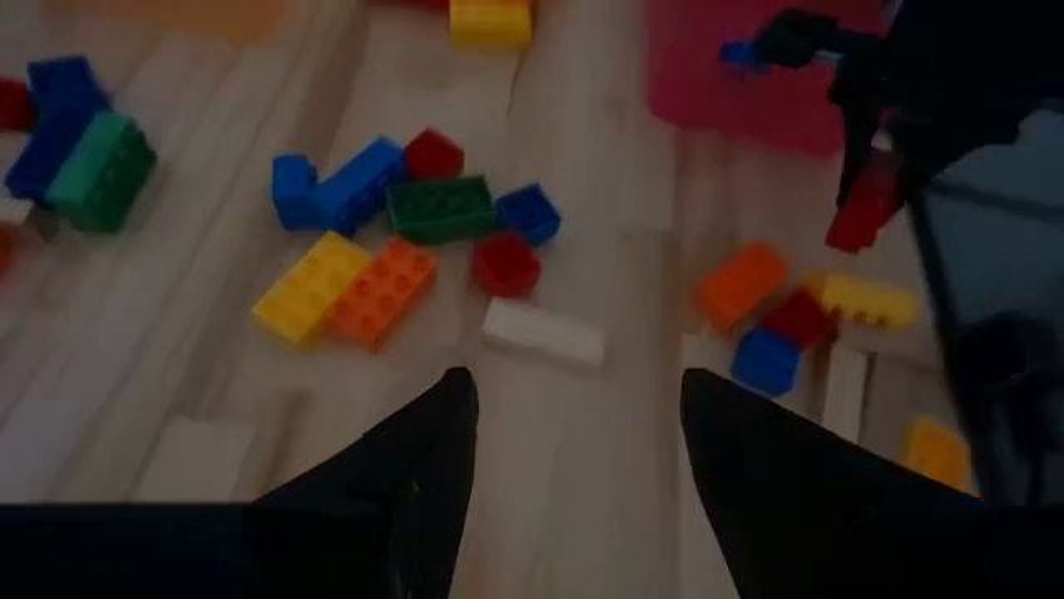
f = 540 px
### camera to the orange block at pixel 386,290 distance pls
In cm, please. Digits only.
30.6

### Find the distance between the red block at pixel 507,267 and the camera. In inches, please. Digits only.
12.7

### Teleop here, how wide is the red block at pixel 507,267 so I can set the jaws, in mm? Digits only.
37

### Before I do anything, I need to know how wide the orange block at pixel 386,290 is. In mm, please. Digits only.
34

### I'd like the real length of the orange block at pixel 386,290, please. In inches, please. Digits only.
2.6

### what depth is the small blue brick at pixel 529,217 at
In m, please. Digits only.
0.345

